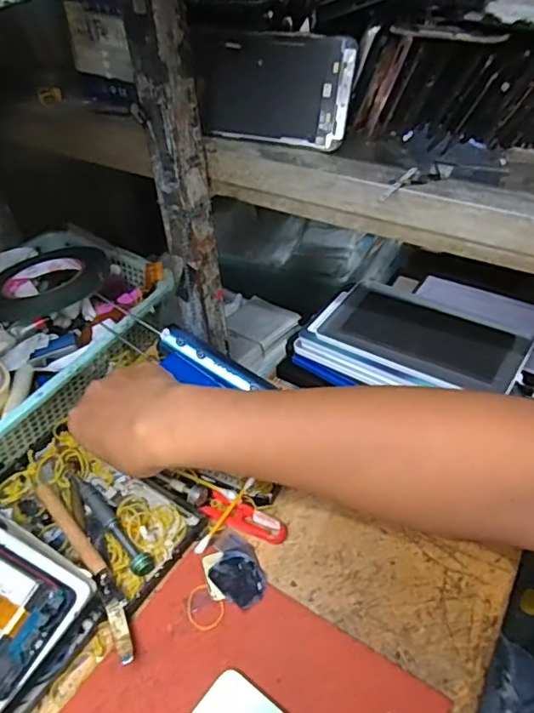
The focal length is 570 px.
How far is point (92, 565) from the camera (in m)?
0.406
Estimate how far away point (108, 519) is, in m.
0.440
